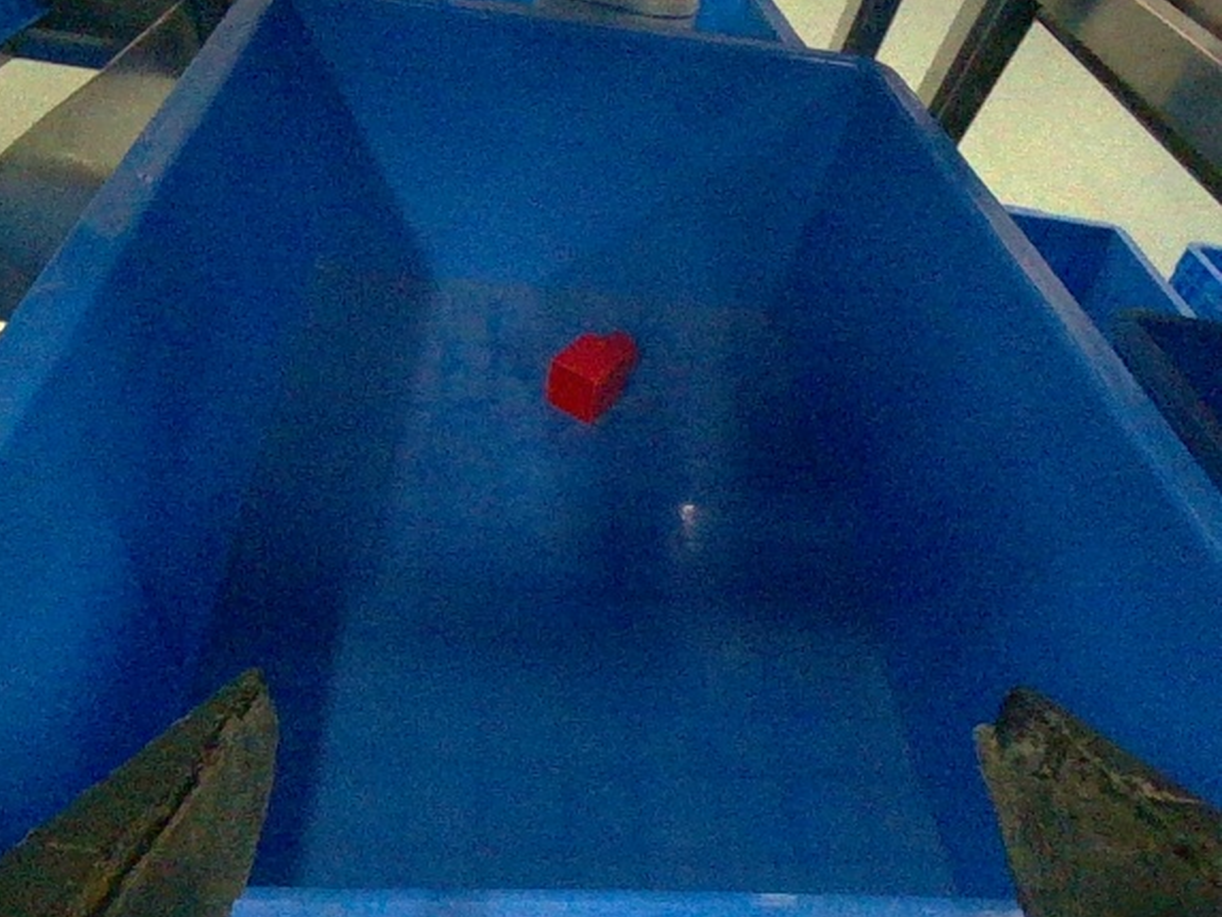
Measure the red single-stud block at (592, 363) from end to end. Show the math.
Actual span ≈ 5.2 cm
Edge pixels: (569, 411), (607, 335)
Span in pixels = √((607 - 569)² + (411 - 335)²) = 85 px
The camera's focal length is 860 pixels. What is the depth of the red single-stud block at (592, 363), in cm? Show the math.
Depth = focal length · actual span / span in pixels = 860 · 5.2 / 85 = 52.6 cm
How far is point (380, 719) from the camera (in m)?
0.36
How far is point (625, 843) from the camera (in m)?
0.34
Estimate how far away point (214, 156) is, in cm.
34.9
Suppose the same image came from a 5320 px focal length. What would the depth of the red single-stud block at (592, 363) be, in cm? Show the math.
Depth = focal length · actual span / span in pixels = 5320 · 5.2 / 85 = 325.5 cm
